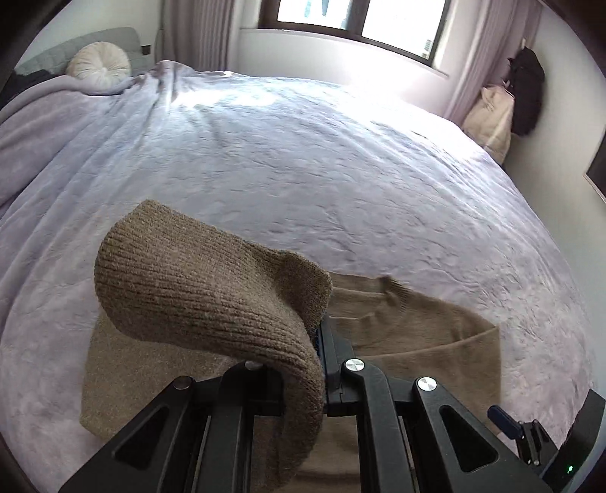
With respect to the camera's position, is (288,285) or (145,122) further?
(145,122)

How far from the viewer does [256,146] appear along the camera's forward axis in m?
0.41

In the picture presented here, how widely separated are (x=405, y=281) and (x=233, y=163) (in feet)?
1.07

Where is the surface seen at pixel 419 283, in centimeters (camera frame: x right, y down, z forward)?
(14.3, 3.0, 26.5)

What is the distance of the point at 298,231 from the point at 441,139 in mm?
733

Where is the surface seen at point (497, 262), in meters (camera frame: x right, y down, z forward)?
(0.333, 0.006, 0.301)

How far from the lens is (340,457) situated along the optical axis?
0.390ft

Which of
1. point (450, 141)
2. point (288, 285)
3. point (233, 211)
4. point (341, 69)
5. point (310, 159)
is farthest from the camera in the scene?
point (341, 69)

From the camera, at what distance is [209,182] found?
1.075ft

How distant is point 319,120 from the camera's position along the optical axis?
556mm

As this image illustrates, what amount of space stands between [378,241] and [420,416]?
0.859 ft

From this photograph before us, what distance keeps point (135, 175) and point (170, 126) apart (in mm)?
239

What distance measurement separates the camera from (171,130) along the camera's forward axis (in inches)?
17.58

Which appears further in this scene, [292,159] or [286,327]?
[292,159]

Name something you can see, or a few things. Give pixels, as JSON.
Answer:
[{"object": "round cream cushion", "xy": [100, 65]}, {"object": "beige bag", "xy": [491, 114]}]

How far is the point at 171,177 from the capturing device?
1.090ft

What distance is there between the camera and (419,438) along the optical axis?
1.88 inches

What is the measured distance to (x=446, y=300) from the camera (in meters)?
0.25
